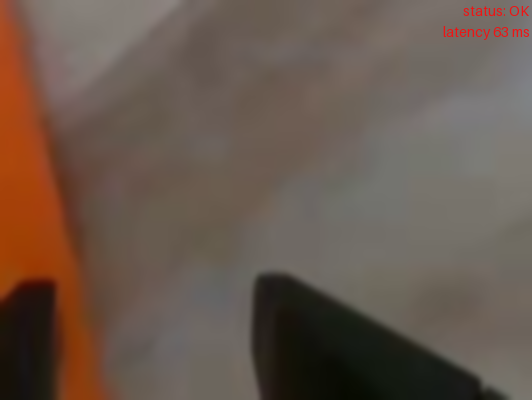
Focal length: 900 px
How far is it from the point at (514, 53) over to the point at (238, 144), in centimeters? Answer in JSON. {"answer_cm": 3.4}
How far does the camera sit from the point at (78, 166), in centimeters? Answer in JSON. {"answer_cm": 11.8}
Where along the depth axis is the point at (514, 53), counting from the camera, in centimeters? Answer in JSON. {"answer_cm": 11.5}
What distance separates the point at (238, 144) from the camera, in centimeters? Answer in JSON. {"answer_cm": 11.7}
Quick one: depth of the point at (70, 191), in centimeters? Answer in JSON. {"answer_cm": 11.8}
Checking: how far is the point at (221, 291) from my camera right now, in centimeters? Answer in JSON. {"answer_cm": 12.1}
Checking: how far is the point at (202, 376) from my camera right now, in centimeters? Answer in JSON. {"answer_cm": 12.4}
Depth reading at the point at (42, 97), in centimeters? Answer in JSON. {"answer_cm": 11.5}
